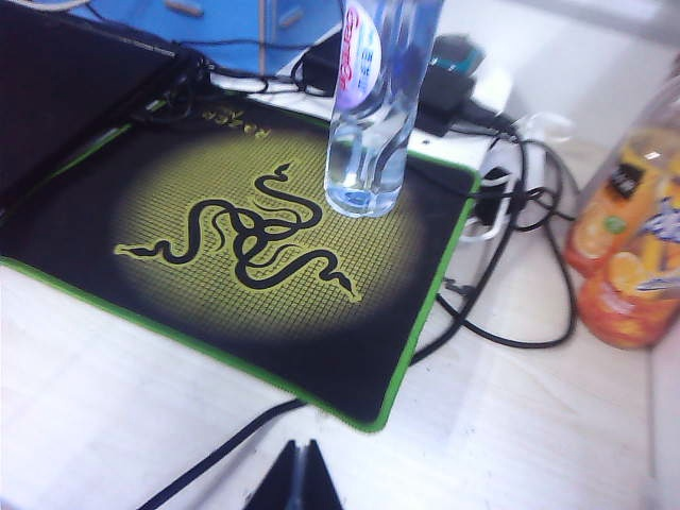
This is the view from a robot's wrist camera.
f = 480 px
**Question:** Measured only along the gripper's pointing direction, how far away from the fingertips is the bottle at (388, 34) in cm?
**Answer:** 22.3cm

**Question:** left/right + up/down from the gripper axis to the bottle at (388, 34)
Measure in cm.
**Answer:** right 2.7cm / up 4.6cm

